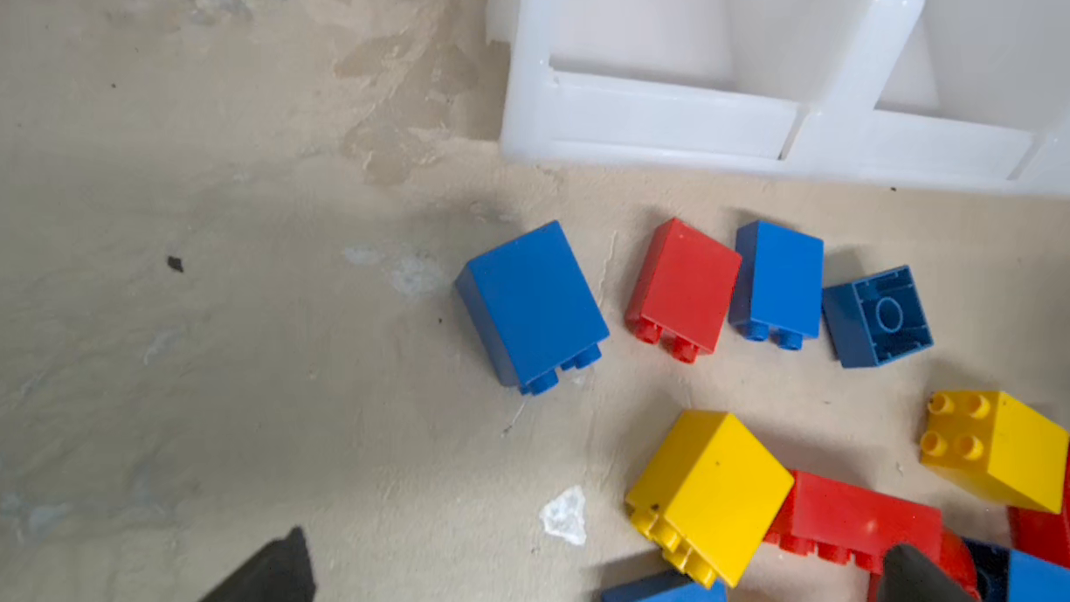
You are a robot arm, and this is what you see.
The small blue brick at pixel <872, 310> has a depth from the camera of 23.6 cm.
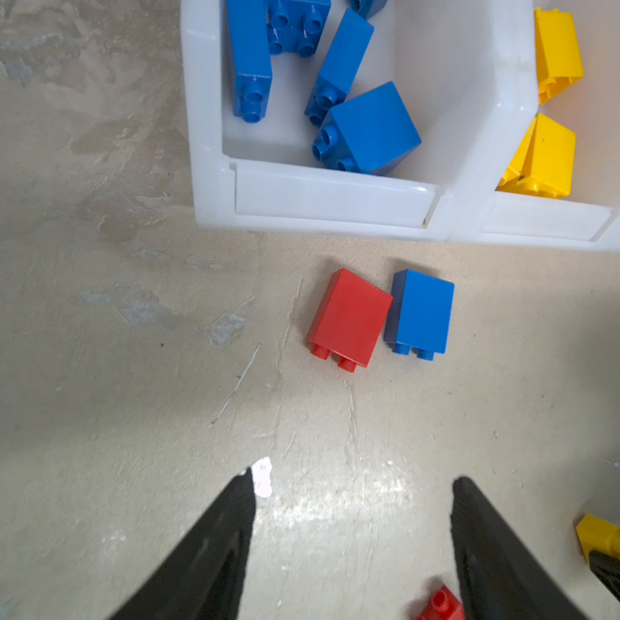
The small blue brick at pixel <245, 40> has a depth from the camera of 14.9 cm.
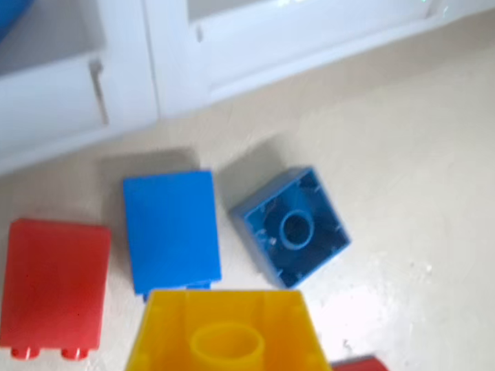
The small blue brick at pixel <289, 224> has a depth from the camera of 17.2 cm.
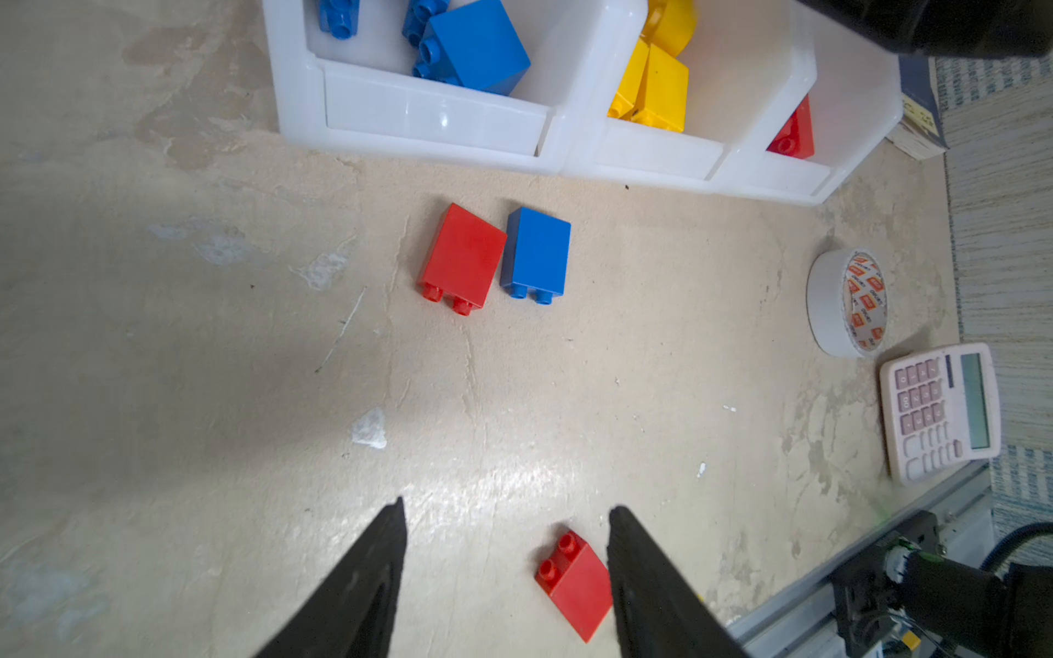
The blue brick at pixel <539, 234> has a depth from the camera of 19.4 cm.
